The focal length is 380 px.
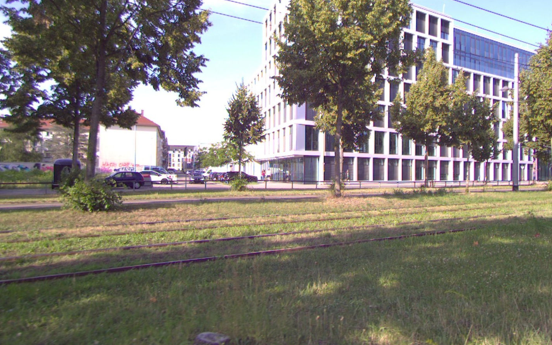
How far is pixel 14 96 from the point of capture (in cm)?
1902

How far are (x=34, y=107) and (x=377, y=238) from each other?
21546 millimetres

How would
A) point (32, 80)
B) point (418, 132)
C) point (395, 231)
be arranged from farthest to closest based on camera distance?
1. point (418, 132)
2. point (32, 80)
3. point (395, 231)

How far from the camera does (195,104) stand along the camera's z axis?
13499 mm

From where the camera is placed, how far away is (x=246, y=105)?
1037 inches

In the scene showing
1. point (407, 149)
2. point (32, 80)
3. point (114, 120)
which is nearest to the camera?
point (32, 80)

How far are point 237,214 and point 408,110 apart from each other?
95.4ft

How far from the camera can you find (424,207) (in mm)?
13843

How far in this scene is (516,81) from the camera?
2832 cm

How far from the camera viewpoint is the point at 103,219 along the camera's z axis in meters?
10.3

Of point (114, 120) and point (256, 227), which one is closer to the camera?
point (256, 227)

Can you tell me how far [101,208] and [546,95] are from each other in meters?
27.8

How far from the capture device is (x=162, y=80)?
41.4 feet

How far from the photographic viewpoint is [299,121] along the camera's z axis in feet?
145

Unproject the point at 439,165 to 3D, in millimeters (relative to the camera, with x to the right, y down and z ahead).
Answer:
(24676, -1039, 57301)

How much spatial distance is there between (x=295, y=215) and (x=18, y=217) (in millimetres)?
7446

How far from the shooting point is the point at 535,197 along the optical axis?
60.1 feet

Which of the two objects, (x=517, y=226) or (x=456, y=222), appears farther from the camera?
(x=456, y=222)

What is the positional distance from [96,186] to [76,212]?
1085 mm

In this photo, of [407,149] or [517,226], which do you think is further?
[407,149]

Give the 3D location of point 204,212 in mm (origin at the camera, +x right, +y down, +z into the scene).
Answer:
(-2241, 1183, 12013)

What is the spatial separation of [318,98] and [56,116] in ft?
47.8

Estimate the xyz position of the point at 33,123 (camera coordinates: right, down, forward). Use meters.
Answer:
(-13.59, -2.65, 21.64)
